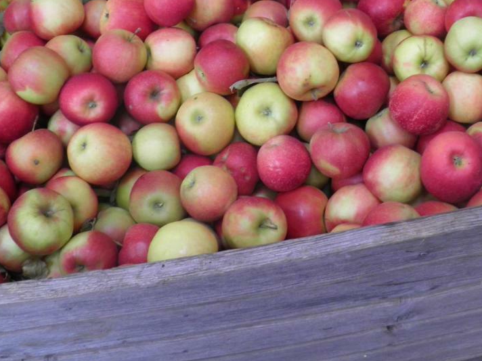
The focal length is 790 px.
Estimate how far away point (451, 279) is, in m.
0.69
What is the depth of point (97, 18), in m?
0.99
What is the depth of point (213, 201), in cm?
80.3
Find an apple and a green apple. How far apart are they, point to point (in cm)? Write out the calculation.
Apple: pixel (452, 166), depth ≈ 77.2 cm
Green apple: pixel (182, 241), depth ≈ 76.7 cm
Difference in the image plane ≈ 27.4 cm
Depth difference = 77.2 - 76.7 = 0.5 cm
Total distance = √(difference in the image plane² + depth difference²) = √(27.4² + 0.5²) = 27.4 cm
